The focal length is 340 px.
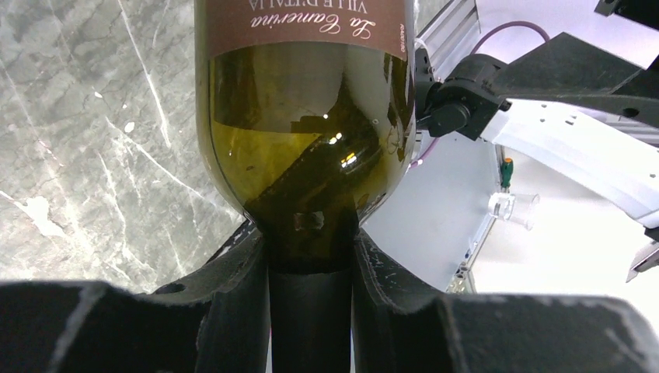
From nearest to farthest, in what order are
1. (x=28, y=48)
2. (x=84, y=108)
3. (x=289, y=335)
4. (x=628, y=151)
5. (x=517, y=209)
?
(x=289, y=335), (x=28, y=48), (x=84, y=108), (x=628, y=151), (x=517, y=209)

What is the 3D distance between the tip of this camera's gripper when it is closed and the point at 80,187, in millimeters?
193

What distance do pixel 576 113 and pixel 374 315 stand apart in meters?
0.389

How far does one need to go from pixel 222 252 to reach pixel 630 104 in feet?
1.070

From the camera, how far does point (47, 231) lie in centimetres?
22.9

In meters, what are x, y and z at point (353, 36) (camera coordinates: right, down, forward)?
(0.006, -0.038, 0.084)

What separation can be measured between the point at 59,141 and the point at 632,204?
0.505m

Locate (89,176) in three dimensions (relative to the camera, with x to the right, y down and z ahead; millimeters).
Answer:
(-172, -9, 240)

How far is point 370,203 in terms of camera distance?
0.103 m

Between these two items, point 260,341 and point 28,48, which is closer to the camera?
point 260,341

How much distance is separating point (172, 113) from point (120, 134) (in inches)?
1.66

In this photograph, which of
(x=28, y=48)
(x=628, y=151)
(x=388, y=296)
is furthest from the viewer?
(x=628, y=151)

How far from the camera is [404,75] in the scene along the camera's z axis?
3.85 inches

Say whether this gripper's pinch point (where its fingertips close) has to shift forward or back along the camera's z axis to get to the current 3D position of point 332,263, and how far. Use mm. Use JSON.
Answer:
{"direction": "back", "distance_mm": 45}

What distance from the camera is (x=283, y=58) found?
8.3cm

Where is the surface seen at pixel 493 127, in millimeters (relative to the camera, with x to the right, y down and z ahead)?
(181, -67, 365)

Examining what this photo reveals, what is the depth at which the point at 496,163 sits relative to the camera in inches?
31.90

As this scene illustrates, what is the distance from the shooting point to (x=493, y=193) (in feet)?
2.742

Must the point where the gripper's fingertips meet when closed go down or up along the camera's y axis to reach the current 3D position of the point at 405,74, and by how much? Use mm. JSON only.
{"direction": "up", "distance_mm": 51}

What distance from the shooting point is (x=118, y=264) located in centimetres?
26.4

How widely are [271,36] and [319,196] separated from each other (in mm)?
43

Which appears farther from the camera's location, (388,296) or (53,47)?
(53,47)

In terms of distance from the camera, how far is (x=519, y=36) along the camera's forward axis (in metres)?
0.587

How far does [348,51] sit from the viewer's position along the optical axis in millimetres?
84

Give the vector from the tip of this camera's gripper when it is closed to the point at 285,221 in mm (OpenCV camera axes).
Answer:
(-6, -8, -52)

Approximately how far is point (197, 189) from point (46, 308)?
28.1 centimetres

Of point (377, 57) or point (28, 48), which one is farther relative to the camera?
point (28, 48)
